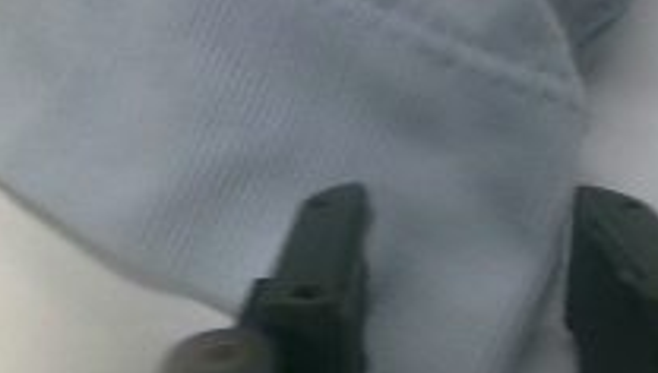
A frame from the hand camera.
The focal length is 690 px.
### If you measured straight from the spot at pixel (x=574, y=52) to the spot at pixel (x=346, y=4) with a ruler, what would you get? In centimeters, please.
About 4.4 centimeters.

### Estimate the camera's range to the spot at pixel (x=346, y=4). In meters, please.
About 0.113 meters.

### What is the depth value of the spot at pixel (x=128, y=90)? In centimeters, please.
About 12.5 centimeters.

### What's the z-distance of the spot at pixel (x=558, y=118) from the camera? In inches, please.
About 3.9 inches.

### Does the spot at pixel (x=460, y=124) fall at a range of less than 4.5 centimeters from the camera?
No.

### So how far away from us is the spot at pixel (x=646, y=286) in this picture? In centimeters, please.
About 6.8 centimeters.

